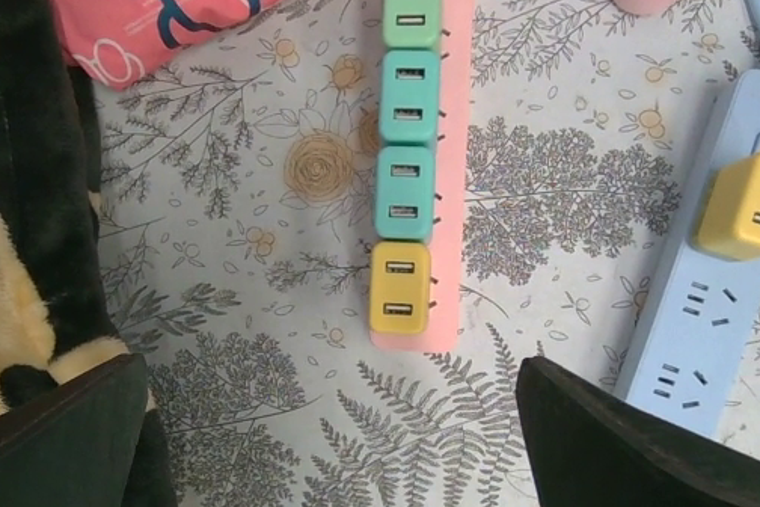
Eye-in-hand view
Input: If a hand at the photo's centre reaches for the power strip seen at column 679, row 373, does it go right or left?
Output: right
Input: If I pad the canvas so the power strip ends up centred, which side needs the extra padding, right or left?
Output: right
